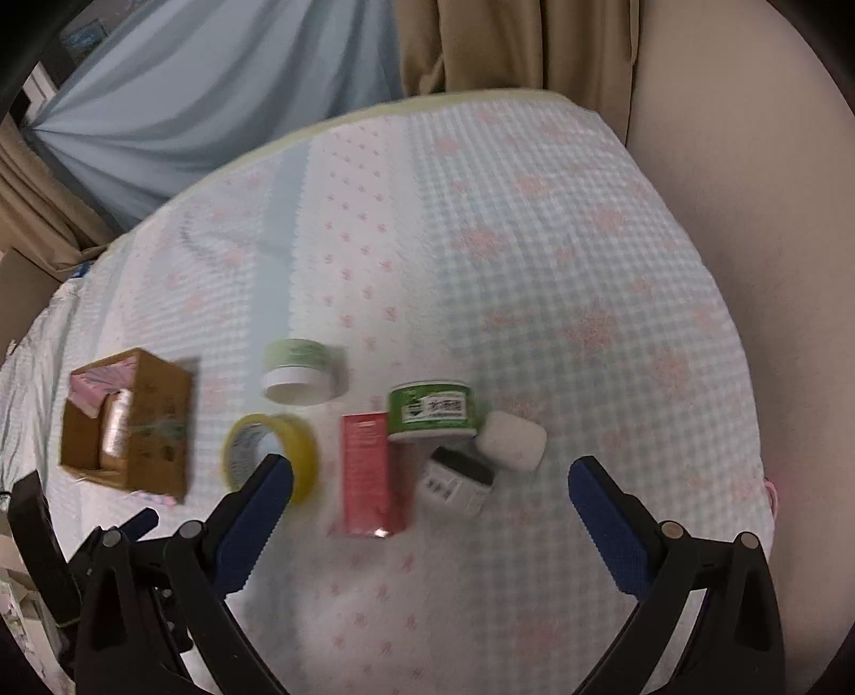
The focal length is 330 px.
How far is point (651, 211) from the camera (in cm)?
32.6
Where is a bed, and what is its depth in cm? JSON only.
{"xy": [561, 225], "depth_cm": 33.5}
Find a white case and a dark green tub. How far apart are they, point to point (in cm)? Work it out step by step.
White case: at (511, 441), depth ~ 25.6 cm
Dark green tub: at (430, 412), depth ~ 23.4 cm
Offset in the image plane ~ 7.2 cm
Depth offset = 25.6 - 23.4 = 2.2 cm
Total distance = sqrt(offset in the image plane**2 + depth offset**2) = sqrt(7.2**2 + 2.2**2) = 7.5 cm
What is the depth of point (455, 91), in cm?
50.2
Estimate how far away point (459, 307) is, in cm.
32.3
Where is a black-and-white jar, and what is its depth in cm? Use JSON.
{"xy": [455, 479], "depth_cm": 22.4}
